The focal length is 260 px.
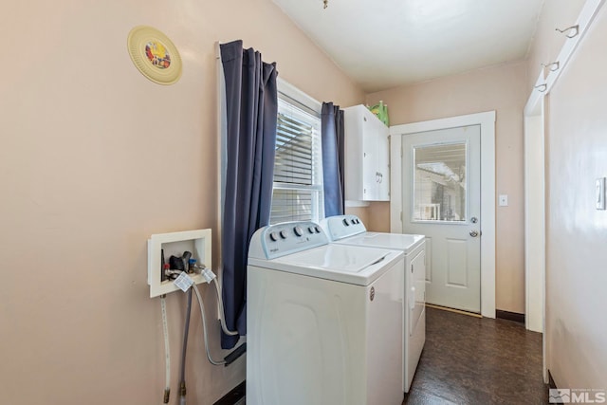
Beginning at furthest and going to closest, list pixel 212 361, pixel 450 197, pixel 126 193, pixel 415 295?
pixel 450 197 > pixel 415 295 > pixel 212 361 > pixel 126 193

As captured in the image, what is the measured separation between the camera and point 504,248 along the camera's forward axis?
2.63m

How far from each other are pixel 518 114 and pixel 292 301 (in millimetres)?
2882

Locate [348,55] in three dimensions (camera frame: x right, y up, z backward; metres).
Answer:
(0.43, 1.41, -2.50)

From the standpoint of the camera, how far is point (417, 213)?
3082mm

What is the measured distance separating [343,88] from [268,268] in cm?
224

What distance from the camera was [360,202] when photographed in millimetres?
3055

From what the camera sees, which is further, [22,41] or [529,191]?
[529,191]

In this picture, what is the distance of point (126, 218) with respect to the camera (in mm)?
1076

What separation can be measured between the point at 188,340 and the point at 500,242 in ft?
9.58

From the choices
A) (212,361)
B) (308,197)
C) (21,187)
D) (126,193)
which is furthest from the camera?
(308,197)

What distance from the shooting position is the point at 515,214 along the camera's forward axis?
258 centimetres

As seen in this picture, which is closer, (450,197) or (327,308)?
(327,308)

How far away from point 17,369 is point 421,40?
308 centimetres

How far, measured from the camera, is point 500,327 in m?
2.47

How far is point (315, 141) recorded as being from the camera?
239 cm

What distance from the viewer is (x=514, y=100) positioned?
2.60 meters

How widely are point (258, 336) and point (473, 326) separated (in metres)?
2.24

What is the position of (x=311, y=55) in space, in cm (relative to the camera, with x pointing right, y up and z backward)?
(7, 126, -224)

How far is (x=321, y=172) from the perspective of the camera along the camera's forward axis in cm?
238

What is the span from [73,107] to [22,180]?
0.30 m

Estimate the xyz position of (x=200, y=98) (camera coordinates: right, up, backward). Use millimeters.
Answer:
(-536, 543, -1358)
